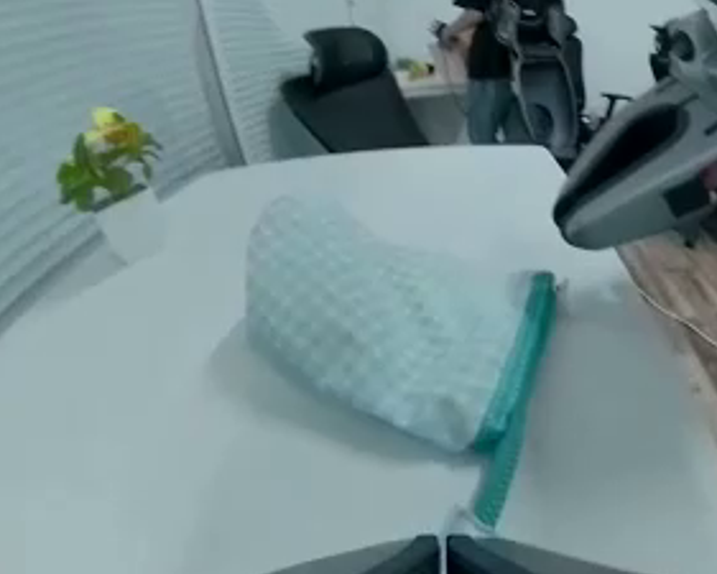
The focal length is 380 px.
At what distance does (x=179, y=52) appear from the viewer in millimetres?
667

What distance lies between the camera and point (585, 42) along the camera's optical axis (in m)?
2.241

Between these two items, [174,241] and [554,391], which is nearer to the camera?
[554,391]

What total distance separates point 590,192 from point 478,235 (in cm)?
13.2

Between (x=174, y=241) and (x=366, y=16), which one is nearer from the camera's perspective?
(x=174, y=241)

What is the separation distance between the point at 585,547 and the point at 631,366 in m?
0.109

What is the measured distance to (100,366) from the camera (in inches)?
10.49

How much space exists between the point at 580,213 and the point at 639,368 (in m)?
0.093

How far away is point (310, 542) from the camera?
5.43 inches

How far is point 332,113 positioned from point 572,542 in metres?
1.132

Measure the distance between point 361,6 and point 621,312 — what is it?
2017 mm

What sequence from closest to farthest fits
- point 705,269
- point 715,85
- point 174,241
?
point 715,85
point 174,241
point 705,269

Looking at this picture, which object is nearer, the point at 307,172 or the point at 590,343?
the point at 590,343

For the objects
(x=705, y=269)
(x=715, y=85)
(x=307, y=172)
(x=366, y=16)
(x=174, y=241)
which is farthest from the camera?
(x=366, y=16)

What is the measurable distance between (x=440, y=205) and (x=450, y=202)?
0.011 m

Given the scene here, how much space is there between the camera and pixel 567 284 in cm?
24.5

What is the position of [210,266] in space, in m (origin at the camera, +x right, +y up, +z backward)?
(-0.141, 0.021, -0.369)

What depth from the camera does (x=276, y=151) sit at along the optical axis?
1020 mm

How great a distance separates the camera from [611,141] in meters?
0.191

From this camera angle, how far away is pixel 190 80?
0.702 metres

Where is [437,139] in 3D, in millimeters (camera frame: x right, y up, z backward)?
(581, 1164, -2904)

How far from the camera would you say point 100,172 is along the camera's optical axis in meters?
0.369

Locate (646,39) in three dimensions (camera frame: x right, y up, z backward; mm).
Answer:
(1927, 1884, -2083)
